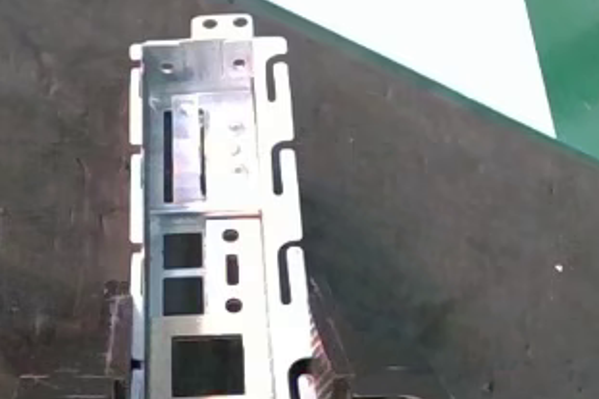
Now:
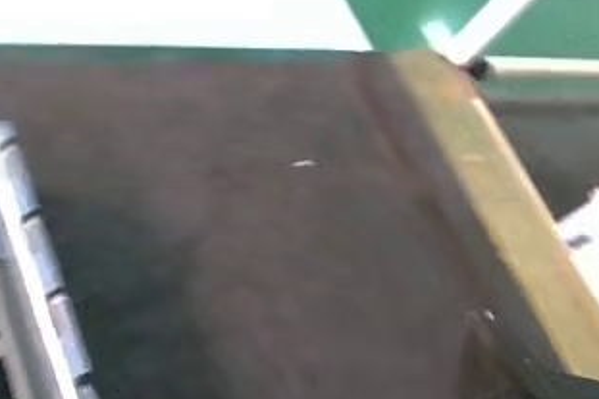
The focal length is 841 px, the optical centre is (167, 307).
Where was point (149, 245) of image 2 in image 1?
[403, 298]
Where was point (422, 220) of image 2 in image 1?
out of view
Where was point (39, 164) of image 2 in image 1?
[318, 163]
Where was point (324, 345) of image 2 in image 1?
out of view
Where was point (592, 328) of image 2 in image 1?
out of view
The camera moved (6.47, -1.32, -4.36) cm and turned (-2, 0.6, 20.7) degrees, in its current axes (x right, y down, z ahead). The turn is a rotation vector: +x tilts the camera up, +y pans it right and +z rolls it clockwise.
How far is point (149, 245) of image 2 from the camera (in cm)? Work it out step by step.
Same point in image 1: (403, 298)
Lens distortion: small
With the camera's turn undone = (403, 298) rotated by (2, -0.6, -20.7) degrees = (371, 188)
Parallax in x = 371 − 149 = 222 px
Pixels from centre = 371 − 167 = 204 px
Depth = (focal length × move right − pixels from centre × move ahead) ÷ parallax = (841 × 6.47 − 204 × (-4.36)) ÷ 222 = (5441.27 − (-889.44)) ÷ 222 = 6330.71 ÷ 222 = 28.5 cm
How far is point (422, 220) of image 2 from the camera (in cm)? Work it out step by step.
Same point in image 1: out of view, so can't triangulate
Depth by eye ≈ 34.6 cm
